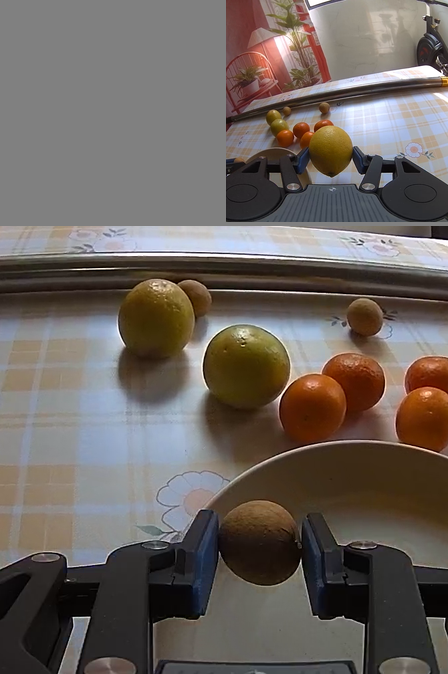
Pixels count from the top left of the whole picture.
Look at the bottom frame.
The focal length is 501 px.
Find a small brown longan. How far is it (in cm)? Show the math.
Pixel: (259, 541)
Endpoints: (260, 500), (260, 586)
Span in the image = 586 - 500 = 86 px
Physical span ≈ 2.5 cm
Depth = focal length · physical span / span in the image = 501 · 2.5 / 86 = 14.6 cm
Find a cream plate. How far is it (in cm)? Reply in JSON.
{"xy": [407, 487], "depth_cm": 23.5}
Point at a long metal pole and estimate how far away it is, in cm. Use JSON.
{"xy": [199, 269], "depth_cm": 35.0}
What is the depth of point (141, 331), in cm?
27.9
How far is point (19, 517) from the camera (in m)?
0.205
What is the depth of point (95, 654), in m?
0.064
